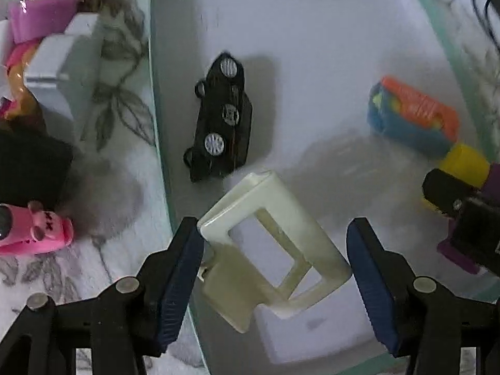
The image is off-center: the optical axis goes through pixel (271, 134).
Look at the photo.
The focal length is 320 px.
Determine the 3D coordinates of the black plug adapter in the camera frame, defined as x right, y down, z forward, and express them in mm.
-121, 10, 117
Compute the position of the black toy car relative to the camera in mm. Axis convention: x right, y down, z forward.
-25, -12, 156
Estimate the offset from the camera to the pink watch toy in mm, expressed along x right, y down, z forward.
-116, 39, 104
